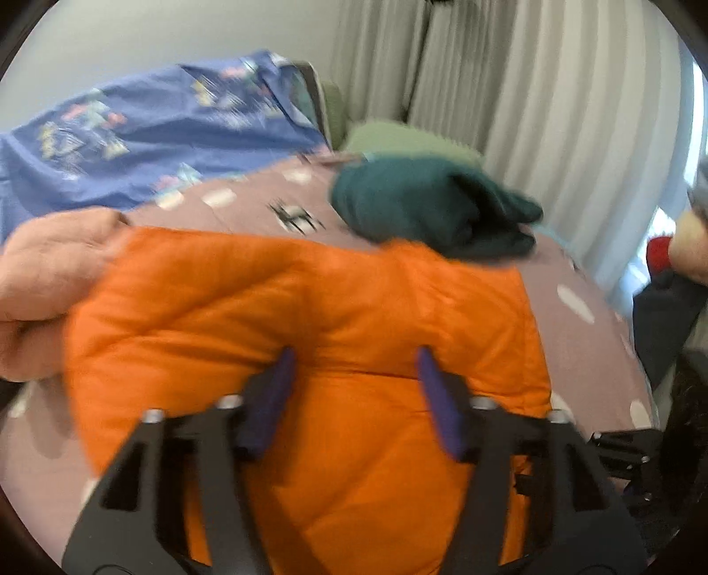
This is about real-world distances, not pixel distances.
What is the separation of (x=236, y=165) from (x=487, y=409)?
92.9 centimetres

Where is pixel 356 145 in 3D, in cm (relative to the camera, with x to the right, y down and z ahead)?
(1.2, -55.6, 101.6)

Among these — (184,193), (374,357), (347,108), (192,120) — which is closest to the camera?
(374,357)

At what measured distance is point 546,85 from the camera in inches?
22.62

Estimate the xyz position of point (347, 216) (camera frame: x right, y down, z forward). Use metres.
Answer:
(-0.011, -0.107, 0.440)

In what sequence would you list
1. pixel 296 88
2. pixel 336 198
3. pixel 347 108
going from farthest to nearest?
pixel 347 108
pixel 296 88
pixel 336 198

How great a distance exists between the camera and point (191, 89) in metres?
0.633

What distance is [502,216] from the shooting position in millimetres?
305

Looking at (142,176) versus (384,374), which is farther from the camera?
(142,176)

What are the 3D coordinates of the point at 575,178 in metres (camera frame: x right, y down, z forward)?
(0.750, -0.349, 0.641)

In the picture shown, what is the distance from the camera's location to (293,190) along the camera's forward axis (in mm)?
562

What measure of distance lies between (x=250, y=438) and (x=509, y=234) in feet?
1.219

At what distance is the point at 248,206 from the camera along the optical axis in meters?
0.496

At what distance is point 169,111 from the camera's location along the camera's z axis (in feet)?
1.975

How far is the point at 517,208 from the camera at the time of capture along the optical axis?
12.10 inches

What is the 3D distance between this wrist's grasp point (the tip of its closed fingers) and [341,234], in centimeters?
35.5

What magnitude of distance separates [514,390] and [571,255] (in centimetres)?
50.0

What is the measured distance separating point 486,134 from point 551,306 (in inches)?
33.77

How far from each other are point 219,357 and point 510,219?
1.172ft

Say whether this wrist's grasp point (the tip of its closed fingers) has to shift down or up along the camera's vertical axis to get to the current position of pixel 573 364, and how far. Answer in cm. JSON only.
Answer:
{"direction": "down", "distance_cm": 5.0}

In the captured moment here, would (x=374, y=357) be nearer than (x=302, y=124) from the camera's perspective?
Yes

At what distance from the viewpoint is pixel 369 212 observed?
0.368 metres

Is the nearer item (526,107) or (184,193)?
(184,193)

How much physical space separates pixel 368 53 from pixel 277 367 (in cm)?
145.9

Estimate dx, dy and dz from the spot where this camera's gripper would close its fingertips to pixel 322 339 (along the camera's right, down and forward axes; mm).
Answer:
(-14, -9, -13)

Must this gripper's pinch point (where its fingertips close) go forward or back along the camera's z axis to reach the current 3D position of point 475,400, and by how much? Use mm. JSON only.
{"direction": "back", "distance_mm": 53}

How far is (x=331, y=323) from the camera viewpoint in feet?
0.389
